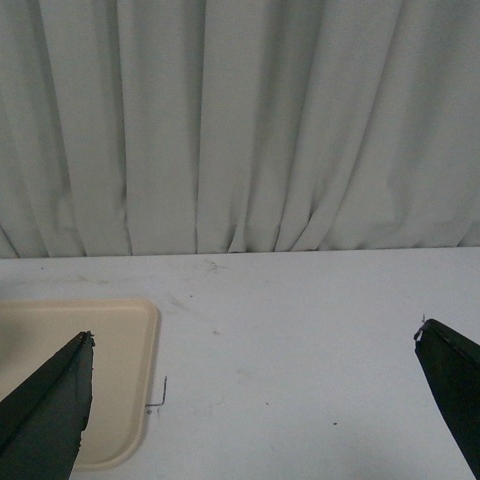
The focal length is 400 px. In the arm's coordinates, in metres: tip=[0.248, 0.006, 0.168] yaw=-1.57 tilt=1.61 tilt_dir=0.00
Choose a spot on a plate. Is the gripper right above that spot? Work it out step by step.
Plate: pixel (112, 380)
Where the gripper would land: below the picture
Offset right in the picture ~ -0.111 m
Offset up in the picture ~ 0.222 m
Picture right, in the arm's axes = (cos(yaw), sin(yaw)) = (cos(-1.57), sin(-1.57)) = (0.001, -1.000)
Picture up, in the arm's axes = (-sin(yaw), cos(yaw)) = (1.000, 0.001)
Move = offset right * picture right + offset up * picture up = -0.111 * (0.001, -1.000) + 0.222 * (1.000, 0.001) = (0.222, 0.111) m
New position = tip + move = (0.248, 0.006) + (0.222, 0.111) = (0.470, 0.117) m
Length of the move = sqrt(0.222**2 + 0.111**2) = 0.248 m
Lined up (within 0.02 m)? 0.248 >= 0.02, so no
